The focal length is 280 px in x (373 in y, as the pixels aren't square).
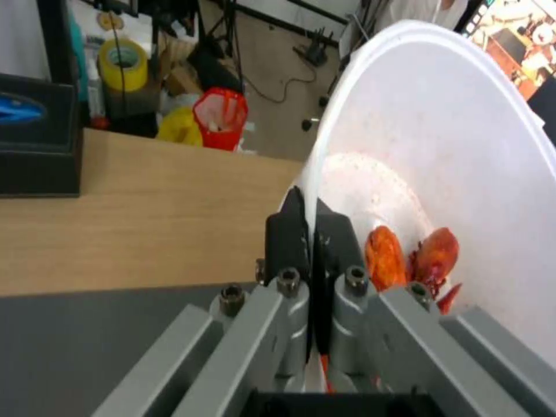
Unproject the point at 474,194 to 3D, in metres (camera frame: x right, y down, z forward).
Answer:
(0.157, -0.009, 0.220)

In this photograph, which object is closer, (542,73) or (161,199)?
(161,199)

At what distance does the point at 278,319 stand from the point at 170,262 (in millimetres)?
481

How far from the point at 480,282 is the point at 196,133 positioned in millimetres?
1171

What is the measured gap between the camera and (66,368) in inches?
15.41

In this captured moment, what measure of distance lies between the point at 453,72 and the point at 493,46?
1.24m

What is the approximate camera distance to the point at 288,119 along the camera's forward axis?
2.27m

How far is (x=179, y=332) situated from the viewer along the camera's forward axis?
7.8cm

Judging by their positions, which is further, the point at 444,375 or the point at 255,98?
the point at 255,98

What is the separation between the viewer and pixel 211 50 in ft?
6.86

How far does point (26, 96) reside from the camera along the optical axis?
1.492 feet

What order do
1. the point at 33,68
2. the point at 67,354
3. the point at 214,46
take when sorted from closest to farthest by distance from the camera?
the point at 67,354
the point at 33,68
the point at 214,46

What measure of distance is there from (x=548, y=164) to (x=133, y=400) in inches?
9.95

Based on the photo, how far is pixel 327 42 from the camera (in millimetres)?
3042

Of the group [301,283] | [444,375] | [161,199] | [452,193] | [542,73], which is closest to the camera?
[444,375]

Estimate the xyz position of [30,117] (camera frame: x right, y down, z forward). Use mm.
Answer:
(-384, -109, 440)

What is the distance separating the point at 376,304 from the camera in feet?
0.28

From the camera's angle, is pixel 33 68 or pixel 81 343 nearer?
pixel 81 343

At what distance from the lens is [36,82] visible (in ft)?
1.56

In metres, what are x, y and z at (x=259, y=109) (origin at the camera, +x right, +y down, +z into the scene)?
(-0.127, -0.586, 2.185)

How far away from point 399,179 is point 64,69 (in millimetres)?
730

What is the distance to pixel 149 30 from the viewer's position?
1060 millimetres
